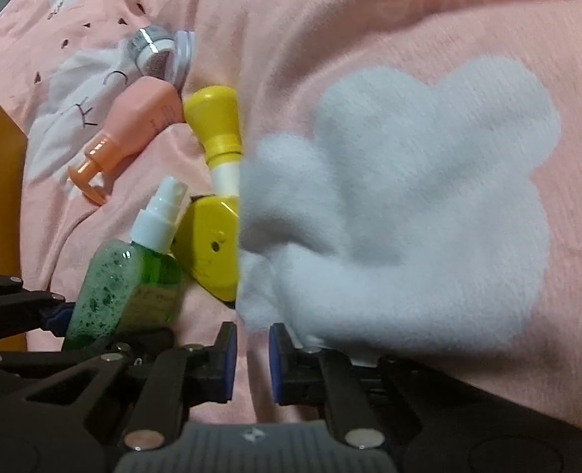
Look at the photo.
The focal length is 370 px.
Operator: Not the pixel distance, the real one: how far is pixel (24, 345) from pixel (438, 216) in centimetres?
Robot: About 27.2 centimeters.
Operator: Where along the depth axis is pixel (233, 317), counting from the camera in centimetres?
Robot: About 19.7 centimeters.
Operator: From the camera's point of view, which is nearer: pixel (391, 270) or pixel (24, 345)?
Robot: Pixel (391, 270).
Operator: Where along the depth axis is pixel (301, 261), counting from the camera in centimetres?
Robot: About 12.4 centimeters.
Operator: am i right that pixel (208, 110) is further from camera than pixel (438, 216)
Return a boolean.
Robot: True
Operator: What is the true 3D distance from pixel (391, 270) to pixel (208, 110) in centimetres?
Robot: About 16.0 centimeters.
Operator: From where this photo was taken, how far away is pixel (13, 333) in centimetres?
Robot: About 14.0 centimeters.
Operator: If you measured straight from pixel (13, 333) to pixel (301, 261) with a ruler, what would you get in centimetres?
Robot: About 14.1 centimeters.
